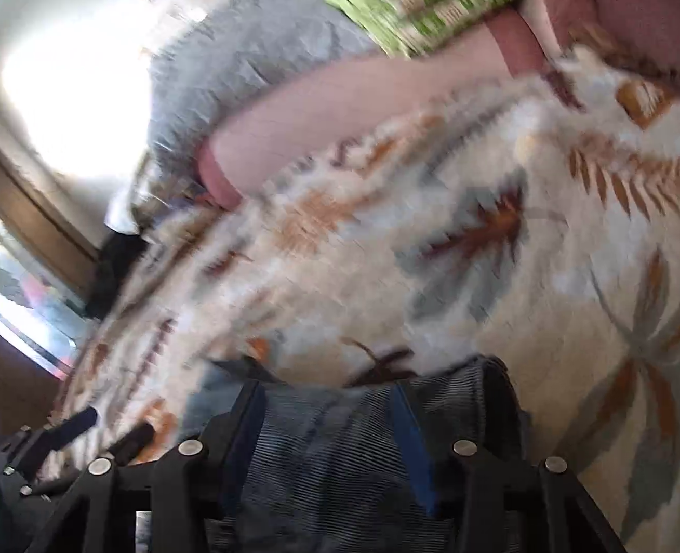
Q: What's the distance to pixel column 489, row 470 from the camera position? A rough figure will do.
A: roughly 6 cm
Q: Q: distance between pixel column 123, row 365 and pixel column 177, row 337? A rough figure will do.
A: roughly 16 cm
Q: Guess how far pixel column 96, row 443 is from the lens. A rough figure will do.
A: roughly 32 cm
Q: Pixel column 389, row 228 — depth? A rough figure will do.
A: roughly 31 cm
